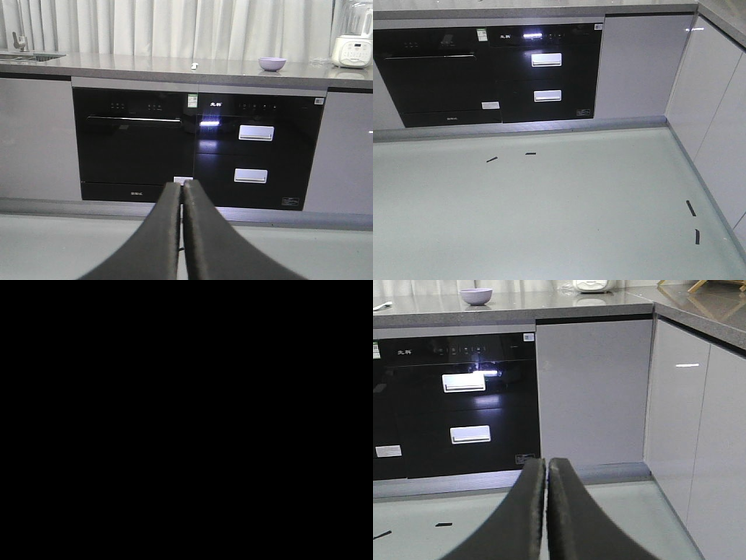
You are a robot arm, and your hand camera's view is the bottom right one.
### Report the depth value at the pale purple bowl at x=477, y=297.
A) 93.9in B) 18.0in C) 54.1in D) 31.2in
C)

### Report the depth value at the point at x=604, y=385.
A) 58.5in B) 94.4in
A)

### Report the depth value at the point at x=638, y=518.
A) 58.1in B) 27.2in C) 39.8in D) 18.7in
A)

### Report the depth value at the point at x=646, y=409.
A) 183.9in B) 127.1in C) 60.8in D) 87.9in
C)

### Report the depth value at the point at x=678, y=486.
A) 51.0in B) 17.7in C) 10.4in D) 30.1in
A)

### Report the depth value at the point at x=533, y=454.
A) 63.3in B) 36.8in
A)

